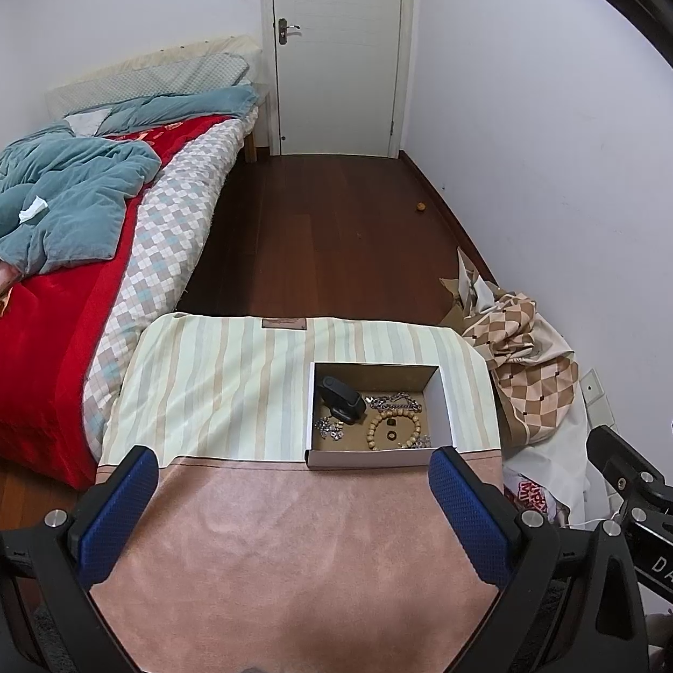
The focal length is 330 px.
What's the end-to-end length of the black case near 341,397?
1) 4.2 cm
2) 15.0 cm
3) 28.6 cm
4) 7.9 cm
4
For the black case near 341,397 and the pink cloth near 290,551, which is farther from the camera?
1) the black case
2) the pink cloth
1
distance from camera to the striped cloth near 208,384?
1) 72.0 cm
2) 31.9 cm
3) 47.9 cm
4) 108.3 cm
3
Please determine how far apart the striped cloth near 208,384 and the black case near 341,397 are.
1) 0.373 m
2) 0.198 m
2
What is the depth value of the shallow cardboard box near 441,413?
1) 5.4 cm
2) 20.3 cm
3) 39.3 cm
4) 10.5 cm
3
